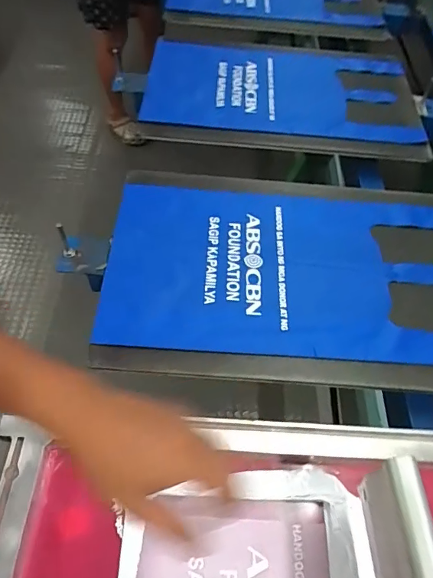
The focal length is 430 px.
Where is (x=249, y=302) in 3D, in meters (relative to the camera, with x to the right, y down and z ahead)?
(0.051, 0.022, 0.656)

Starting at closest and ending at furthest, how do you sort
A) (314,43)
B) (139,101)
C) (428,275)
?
1. (428,275)
2. (139,101)
3. (314,43)

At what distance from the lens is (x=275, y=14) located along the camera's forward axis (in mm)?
1287

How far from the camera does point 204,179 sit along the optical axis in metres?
0.81

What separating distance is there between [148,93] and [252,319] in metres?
0.66

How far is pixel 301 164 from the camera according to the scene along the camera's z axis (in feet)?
4.72

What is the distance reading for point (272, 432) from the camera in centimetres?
50.8

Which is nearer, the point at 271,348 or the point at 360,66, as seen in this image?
the point at 271,348

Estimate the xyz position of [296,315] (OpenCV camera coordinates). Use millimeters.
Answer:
(120, 41, 644)

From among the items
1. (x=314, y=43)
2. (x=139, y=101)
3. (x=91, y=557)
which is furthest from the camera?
(x=314, y=43)

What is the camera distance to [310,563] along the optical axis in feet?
1.47

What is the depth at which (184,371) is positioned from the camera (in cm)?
58.4

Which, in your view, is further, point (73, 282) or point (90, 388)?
point (73, 282)

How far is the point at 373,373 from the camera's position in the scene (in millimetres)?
596

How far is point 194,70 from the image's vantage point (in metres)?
1.02

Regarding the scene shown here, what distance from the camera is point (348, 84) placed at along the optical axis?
105.9 centimetres

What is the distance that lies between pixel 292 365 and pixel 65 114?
2117mm

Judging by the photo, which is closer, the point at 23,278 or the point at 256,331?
the point at 256,331

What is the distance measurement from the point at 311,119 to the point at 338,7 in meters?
0.59

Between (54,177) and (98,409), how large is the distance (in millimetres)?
2005

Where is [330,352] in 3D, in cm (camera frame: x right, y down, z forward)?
(16.2, 9.0, 60.8)

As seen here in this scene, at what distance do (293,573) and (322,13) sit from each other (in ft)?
4.56

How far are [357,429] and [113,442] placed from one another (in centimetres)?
34.9
